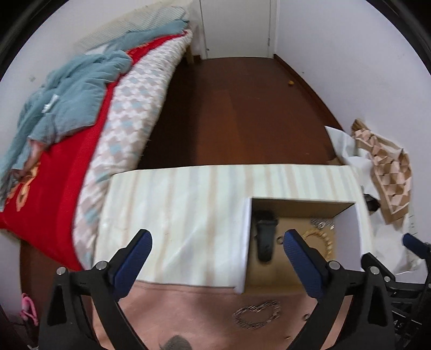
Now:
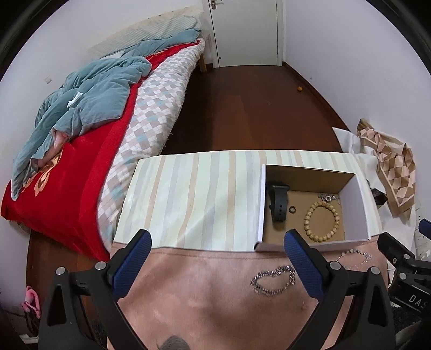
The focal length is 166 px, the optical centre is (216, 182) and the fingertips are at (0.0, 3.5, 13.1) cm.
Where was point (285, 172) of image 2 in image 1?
[274, 203]
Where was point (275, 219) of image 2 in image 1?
[261, 258]
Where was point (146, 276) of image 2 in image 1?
[127, 308]
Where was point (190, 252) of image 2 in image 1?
[169, 287]
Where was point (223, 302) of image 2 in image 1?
[205, 333]
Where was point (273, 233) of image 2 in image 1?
[258, 268]
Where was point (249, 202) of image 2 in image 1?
[232, 232]
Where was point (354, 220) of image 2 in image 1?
[348, 250]
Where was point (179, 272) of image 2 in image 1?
[160, 305]
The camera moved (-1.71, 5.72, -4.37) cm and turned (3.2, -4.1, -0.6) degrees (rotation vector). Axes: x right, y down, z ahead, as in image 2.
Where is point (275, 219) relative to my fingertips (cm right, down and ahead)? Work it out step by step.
Match in image 1: (261, 258)
Lens distortion: too large to triangulate
Depth by eye ≈ 22.6 cm
Right of the camera ≈ 8.6 cm
Down from the camera ≈ 5.4 cm
Offset = (right, down, depth) - fingertips = (8.6, 5.4, 22.6) - (0.0, 3.5, 13.1) = (8.6, 1.9, 9.5) cm
If I closed now, would that point be between the fingertips? no
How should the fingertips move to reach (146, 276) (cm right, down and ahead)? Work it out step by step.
Match in image 1: (127, 308)
Lens distortion: too large to triangulate
Depth by eye ≈ 22.6 cm
Right of the camera ≈ -11.8 cm
Down from the camera ≈ 15.8 cm
Offset = (right, down, depth) - fingertips = (-11.8, 15.8, 22.6) - (0.0, 3.5, 13.1) = (-11.8, 12.3, 9.5) cm
If I closed now, would that point be between the fingertips? no
